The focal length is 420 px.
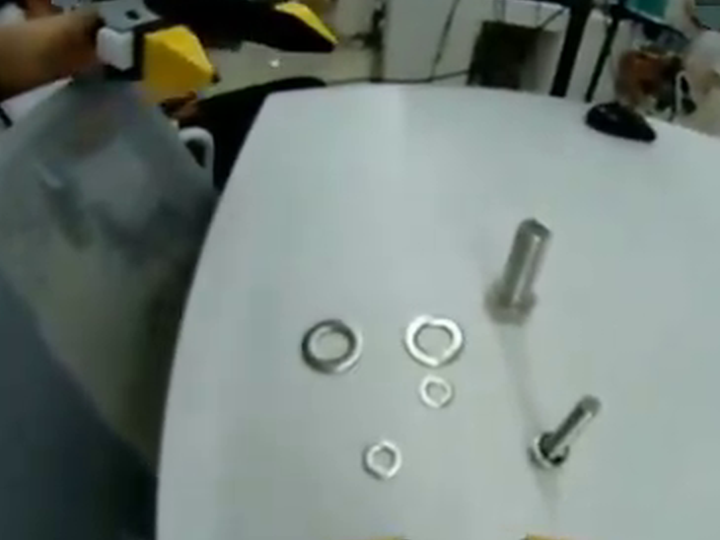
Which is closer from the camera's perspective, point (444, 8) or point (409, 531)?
point (409, 531)

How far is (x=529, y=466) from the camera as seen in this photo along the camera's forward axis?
18.0 cm

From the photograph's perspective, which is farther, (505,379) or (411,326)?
(411,326)

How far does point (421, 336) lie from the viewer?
0.794 ft

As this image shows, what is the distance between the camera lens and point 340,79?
2628 millimetres

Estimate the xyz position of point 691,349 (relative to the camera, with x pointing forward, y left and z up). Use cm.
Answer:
(22.3, -23.1, -4.6)

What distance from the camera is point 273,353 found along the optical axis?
0.788 ft

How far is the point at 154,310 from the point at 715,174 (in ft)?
2.251

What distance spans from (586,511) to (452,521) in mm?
70

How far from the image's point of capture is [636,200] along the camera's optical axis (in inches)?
13.91

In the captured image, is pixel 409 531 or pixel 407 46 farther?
pixel 407 46

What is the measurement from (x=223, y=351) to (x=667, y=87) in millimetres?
2286

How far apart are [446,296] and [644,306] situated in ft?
0.489

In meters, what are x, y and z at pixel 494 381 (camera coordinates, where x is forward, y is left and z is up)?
(0.218, -0.074, -0.061)

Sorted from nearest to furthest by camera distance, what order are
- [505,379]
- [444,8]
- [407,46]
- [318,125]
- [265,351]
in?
[505,379], [265,351], [318,125], [444,8], [407,46]

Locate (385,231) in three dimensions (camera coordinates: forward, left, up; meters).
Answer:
(0.312, -0.018, 0.029)

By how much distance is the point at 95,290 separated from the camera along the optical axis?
253 mm

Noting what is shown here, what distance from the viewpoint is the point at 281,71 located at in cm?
289.9

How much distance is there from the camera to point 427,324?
24.8 cm

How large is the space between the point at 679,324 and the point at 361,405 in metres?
0.236

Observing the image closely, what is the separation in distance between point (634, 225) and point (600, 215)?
0.034 metres

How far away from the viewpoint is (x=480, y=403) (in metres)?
0.209

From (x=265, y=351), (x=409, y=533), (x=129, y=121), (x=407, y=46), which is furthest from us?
(x=407, y=46)
